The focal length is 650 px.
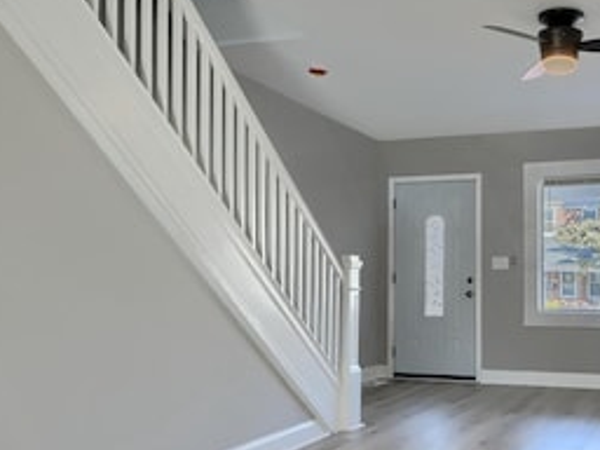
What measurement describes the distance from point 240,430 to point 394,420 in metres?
1.49

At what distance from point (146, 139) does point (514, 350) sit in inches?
172

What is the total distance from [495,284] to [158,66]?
416cm

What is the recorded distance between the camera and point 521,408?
16.1 feet

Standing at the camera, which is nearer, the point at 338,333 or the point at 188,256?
the point at 188,256

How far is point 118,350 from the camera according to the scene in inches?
118

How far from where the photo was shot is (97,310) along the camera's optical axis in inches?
115

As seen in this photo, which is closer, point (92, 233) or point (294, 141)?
point (92, 233)

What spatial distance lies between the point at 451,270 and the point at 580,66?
9.23 ft

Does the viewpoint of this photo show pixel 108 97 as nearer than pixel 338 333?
Yes

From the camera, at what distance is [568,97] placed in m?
4.96

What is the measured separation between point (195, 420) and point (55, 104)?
1.54m

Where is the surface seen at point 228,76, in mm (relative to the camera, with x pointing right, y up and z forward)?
(-315, 747, 3607)

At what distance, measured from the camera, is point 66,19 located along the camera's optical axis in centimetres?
282

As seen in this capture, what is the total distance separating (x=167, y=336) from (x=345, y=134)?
3.59 meters

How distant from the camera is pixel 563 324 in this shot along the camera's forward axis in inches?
232

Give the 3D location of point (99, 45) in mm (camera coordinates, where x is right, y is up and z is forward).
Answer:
(-731, 690, 2925)

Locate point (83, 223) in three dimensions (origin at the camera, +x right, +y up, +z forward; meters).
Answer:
(-0.80, -0.01, 2.88)

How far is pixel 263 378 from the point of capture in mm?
3782

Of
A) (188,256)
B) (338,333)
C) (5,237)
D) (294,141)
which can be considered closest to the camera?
(5,237)

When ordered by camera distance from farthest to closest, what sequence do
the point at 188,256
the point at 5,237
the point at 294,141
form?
1. the point at 294,141
2. the point at 188,256
3. the point at 5,237

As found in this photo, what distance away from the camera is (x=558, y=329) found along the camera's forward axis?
5905 mm

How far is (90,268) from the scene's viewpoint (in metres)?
2.90
